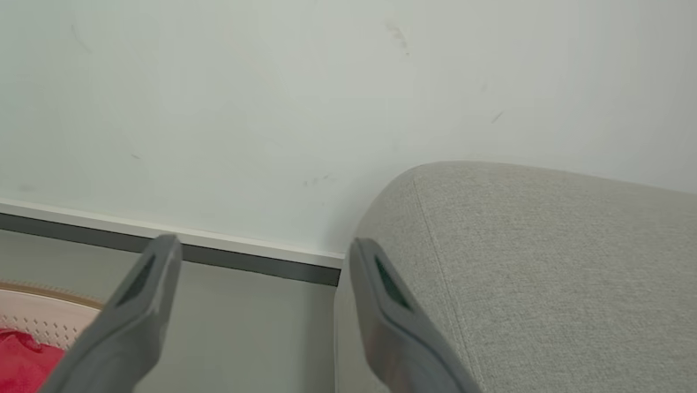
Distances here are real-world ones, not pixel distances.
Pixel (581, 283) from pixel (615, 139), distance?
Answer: Somewhere around 16.2 inches.
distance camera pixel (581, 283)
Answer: Approximately 13.0 inches.
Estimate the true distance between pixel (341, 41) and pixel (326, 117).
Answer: Straight line: 4.1 inches.
